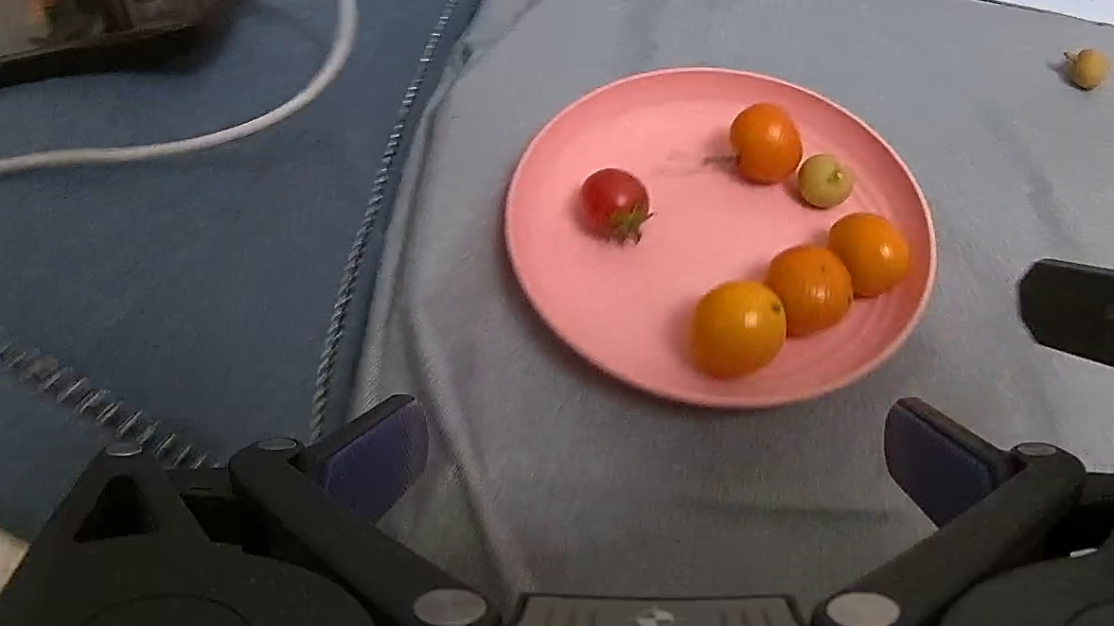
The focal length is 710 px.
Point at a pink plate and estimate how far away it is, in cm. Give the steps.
Position in the image: (585, 320)
Edge pixels: (503, 210), (935, 267)
Apparent span = sqrt((935 - 503)^2 + (267 - 210)^2) = 436 px
True span ≈ 19.8 cm
Distance = focal length * true span / apparent span = 710 * 19.8 / 436 = 32.2 cm
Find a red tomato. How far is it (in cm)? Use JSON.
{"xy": [614, 202], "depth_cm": 31.9}
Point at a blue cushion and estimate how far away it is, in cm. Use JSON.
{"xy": [158, 167], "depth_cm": 17.0}
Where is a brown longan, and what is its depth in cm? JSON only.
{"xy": [1087, 68], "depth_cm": 43.1}
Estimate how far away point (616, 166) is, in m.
0.355
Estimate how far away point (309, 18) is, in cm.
23.5
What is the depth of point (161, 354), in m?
0.156
